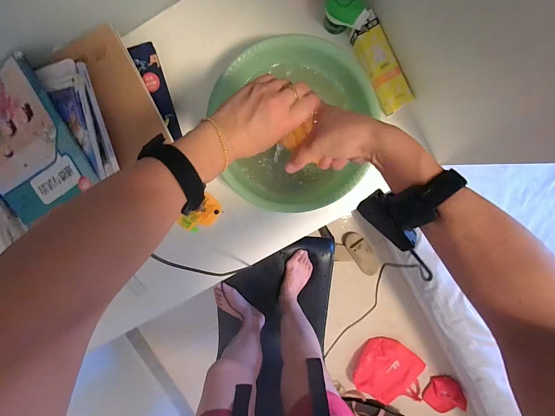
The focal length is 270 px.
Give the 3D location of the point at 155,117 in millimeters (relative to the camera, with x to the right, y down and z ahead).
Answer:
(-223, -167, 507)

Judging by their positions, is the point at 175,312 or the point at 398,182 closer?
the point at 398,182

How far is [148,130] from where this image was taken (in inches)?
19.76

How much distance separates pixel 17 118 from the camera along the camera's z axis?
1.541 feet

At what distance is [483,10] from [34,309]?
63.9 cm

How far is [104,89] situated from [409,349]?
64.02 inches

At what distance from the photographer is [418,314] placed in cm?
138.6

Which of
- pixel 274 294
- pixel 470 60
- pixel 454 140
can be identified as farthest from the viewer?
pixel 274 294

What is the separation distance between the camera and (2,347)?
0.494ft

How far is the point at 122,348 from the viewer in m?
1.304

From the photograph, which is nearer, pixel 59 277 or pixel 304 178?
pixel 59 277

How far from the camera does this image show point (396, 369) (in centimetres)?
138.1

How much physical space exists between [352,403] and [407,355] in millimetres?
374

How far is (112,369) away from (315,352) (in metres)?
1.063

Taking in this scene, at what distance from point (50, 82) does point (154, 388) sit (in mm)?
1423

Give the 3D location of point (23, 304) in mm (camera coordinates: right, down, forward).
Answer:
(-147, 56, 161)

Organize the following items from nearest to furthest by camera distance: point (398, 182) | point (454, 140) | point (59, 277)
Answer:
point (59, 277), point (398, 182), point (454, 140)

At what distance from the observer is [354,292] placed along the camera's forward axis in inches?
53.21

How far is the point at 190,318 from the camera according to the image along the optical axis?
1.493 m

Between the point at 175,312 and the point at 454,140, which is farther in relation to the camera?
the point at 175,312

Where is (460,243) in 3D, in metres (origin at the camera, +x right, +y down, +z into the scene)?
(0.153, 0.030, 0.225)

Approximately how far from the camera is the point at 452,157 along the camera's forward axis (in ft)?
1.741

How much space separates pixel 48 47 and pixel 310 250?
0.825 meters
